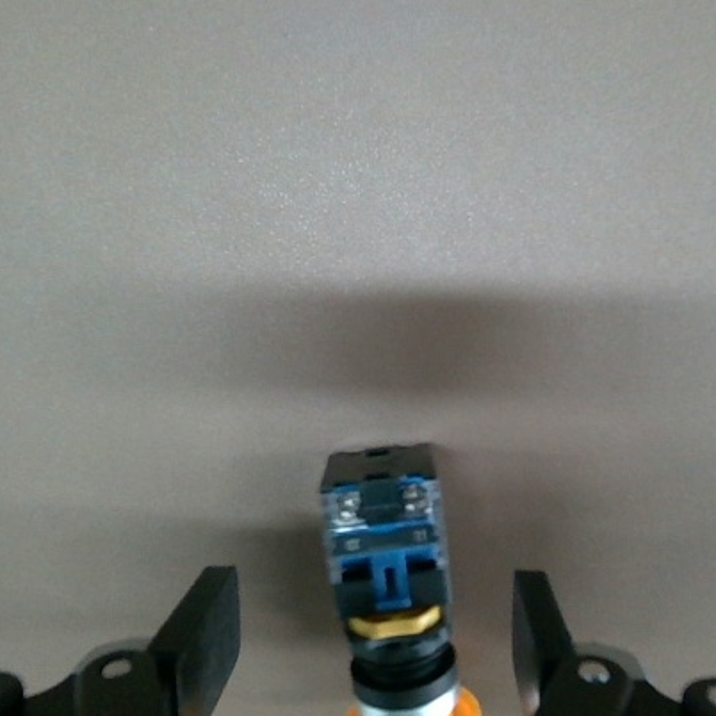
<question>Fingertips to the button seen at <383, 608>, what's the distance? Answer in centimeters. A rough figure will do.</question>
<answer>1 cm</answer>
